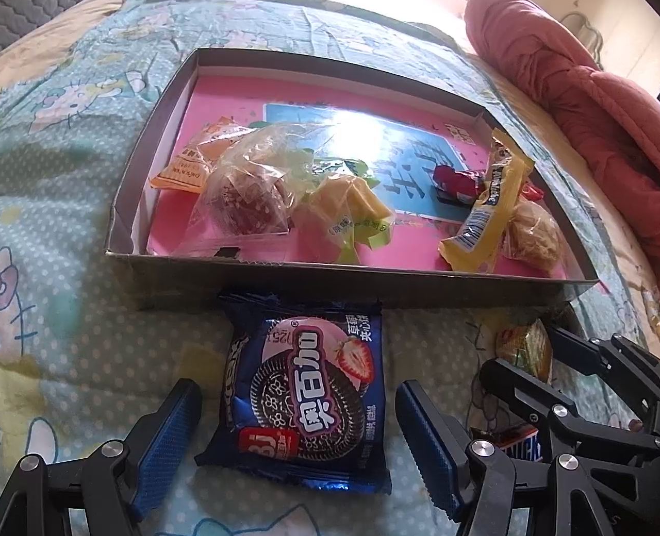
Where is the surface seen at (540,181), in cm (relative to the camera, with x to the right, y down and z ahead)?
(19.5, -8.4, 24.0)

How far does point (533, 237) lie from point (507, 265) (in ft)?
0.089

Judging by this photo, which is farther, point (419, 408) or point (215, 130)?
point (215, 130)

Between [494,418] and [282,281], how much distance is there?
0.129m

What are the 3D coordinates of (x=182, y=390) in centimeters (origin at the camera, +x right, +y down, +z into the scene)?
(-4.9, 4.0, 9.1)

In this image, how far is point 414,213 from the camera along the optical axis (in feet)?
0.622

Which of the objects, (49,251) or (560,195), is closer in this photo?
(49,251)

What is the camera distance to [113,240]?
0.094m

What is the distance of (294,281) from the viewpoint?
0.113m

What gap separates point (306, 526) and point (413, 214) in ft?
0.563

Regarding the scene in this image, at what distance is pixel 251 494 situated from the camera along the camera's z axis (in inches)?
3.49

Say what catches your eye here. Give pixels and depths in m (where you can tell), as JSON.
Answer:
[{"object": "shallow cardboard box", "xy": [308, 286], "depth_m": 0.117}, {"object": "red quilt", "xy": [591, 117]}, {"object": "blue Oreo packet", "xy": [302, 401], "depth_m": 0.096}]

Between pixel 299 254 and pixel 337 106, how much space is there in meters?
0.176

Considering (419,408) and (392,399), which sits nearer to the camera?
(419,408)

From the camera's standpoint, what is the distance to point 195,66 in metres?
0.213

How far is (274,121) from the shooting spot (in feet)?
0.682

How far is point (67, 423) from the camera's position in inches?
2.95

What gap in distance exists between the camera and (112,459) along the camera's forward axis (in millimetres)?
55
